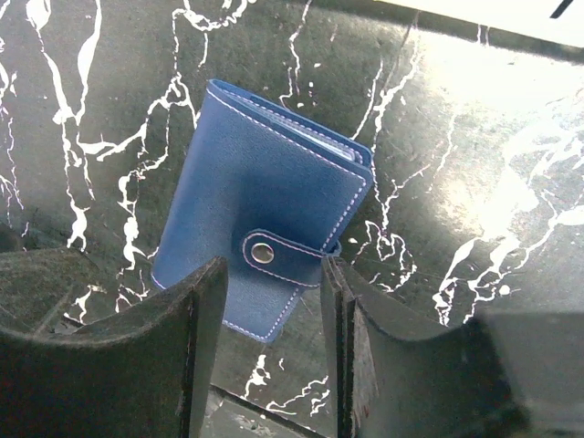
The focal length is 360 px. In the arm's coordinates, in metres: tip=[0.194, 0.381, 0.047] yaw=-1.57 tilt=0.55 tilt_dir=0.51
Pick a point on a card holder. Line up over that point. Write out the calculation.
Card holder: pixel (272, 186)
Going straight down, the gripper lands at: (276, 257)
Offset right in the image ≈ -0.002 m
Offset up in the image ≈ 0.030 m
Image right, in the arm's axes = (cos(yaw), sin(yaw)) = (cos(-1.57), sin(-1.57)) = (0.001, -1.000)
Image up, in the arm's axes = (-sin(yaw), cos(yaw)) = (1.000, 0.001)
Move = offset right · image right + offset up · image up = -0.002 · (0.001, -1.000) + 0.030 · (1.000, 0.001) = (0.030, 0.002) m
New position = tip + move = (0.194, 0.381) + (0.030, 0.002) = (0.224, 0.383) m
Distance to move = √(0.030² + 0.002²) = 0.030 m
Lined up to begin with (within 0.02 m)? 0.030 ≥ 0.02, so no
